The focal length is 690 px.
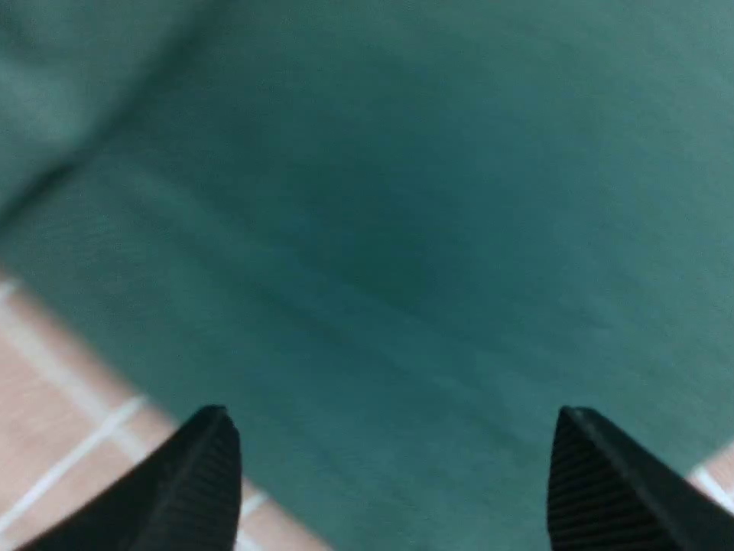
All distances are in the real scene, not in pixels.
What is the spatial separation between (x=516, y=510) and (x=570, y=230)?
74 mm

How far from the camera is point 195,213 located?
149mm

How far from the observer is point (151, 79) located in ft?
0.459

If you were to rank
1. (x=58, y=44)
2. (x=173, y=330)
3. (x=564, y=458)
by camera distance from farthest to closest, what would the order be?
(x=173, y=330), (x=58, y=44), (x=564, y=458)

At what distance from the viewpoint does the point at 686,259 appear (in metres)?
0.148

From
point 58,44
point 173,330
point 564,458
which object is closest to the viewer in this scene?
point 564,458

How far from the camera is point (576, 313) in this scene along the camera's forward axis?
0.154 m

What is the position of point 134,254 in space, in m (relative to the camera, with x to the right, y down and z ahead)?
(-0.051, -0.005, 0.153)

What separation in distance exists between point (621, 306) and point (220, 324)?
0.295 feet

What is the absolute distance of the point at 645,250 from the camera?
148 mm

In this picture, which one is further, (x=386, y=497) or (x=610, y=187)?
(x=386, y=497)

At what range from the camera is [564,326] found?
0.155 meters

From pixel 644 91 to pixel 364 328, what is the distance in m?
0.076

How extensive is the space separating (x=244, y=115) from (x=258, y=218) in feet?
0.070

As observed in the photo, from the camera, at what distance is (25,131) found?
0.475 feet

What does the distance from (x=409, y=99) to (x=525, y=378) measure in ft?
0.226

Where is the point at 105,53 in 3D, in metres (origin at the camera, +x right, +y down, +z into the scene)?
(-0.052, -0.044, 0.139)

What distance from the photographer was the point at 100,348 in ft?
0.530

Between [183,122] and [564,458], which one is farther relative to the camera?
[183,122]

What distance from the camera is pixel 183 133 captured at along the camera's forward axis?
0.143m

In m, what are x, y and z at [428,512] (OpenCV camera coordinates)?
(0.016, 0.060, 0.174)

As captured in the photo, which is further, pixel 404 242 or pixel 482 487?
pixel 482 487

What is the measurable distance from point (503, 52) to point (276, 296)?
70mm
